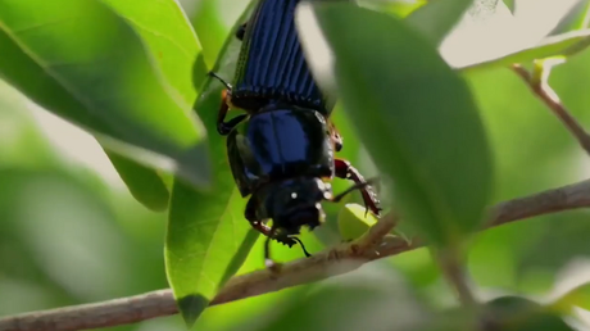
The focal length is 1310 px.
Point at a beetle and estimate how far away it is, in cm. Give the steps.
Position in the image: (287, 171)
Edges: (267, 104), (309, 255)
Size in the image = √((309 - 267)² + (255 - 104)²) = 157 px
True size ≈ 1.6 cm
Distance from the camera = focal length · true size / size in the image = 1310 · 1.6 / 157 = 13.4 cm
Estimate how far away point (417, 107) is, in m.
0.090
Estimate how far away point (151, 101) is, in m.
0.095
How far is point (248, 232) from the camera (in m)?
0.127
